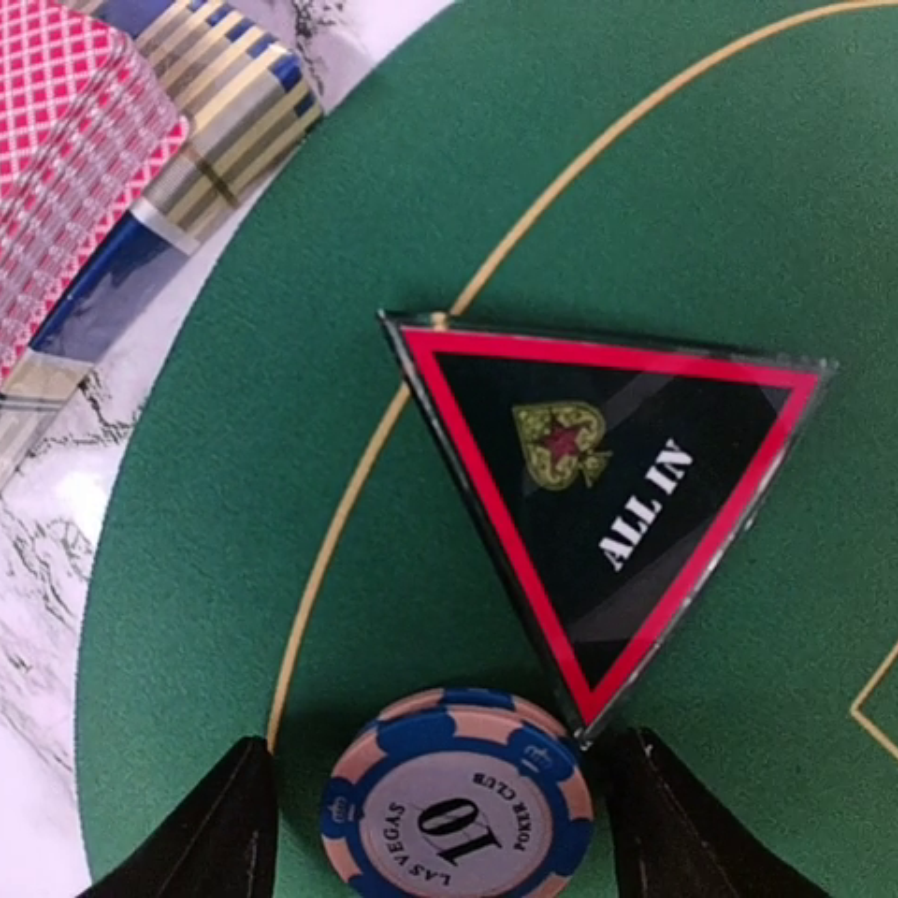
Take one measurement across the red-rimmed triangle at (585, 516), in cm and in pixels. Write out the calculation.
Physical span: about 4.9 cm
Opposite edges: (564, 692), (607, 341)
Span in the image = sqrt((607 - 564)^2 + (692 - 341)^2) = 354 px
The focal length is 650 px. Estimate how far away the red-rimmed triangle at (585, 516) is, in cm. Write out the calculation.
Depth = focal length * physical span / span in the image = 650 * 4.9 / 354 = 9.0 cm
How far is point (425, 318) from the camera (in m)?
0.086
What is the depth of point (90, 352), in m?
0.093
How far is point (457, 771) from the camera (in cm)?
8.1
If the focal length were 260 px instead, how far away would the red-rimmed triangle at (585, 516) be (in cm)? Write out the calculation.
Depth = focal length * physical span / span in the image = 260 * 4.9 / 354 = 3.6 cm
